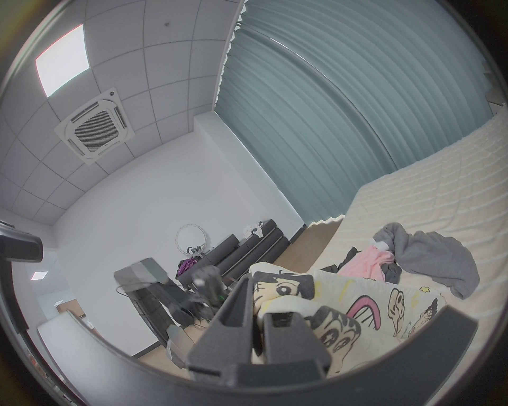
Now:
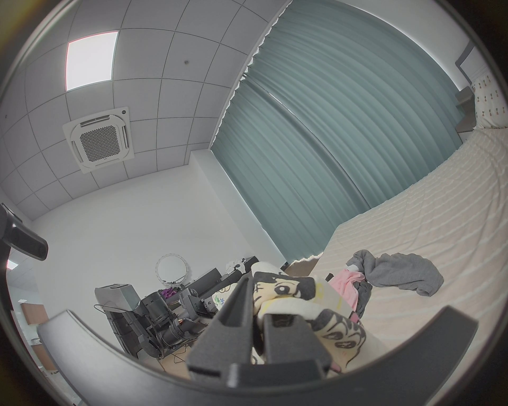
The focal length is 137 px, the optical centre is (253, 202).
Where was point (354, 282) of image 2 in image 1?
[382, 265]
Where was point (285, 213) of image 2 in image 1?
[301, 172]
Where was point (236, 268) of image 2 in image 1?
[253, 232]
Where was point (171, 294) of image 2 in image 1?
[193, 263]
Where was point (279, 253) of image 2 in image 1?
[297, 215]
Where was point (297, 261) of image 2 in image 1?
[315, 223]
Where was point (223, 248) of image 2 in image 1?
[239, 212]
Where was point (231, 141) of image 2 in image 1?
[235, 98]
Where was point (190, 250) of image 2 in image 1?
[207, 218]
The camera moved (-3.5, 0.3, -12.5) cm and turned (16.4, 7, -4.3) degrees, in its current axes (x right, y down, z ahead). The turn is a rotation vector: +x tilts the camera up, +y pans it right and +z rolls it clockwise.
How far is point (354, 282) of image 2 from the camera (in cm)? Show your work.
Match in image 1: (382, 265)
Lens distortion: too large to triangulate
Estimated depth ≈ 40.4 cm
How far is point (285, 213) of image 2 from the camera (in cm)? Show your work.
Match in image 1: (301, 172)
Lens distortion: small
With the camera's turn undone = (301, 172) rotated by (-16.4, -7, 4.3) degrees = (283, 215)
Parallax in x = 283 − 285 = -2 px, too small to triangulate
Estimated depth ≈ 205.9 cm
